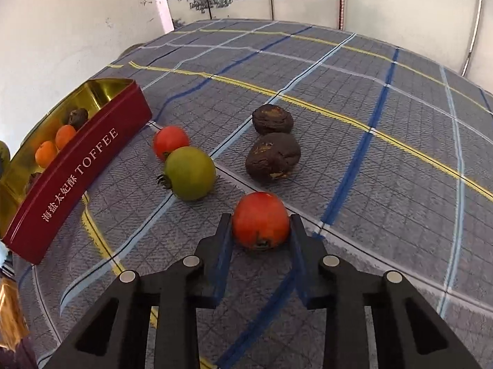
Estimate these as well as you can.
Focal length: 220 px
> In this photo, would you say the dark brown wrinkled fruit located at (274, 154) is down or up from the red fruit located at (261, 219)? Format: JSON
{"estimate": "up"}
> From this view, does the dark brown wrinkled fruit located at (274, 154) appear wider than 1.8in? Format: JSON
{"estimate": false}
> I'm curious, is the red fruit located at (261, 219) wider than 2in? Format: JSON
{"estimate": false}
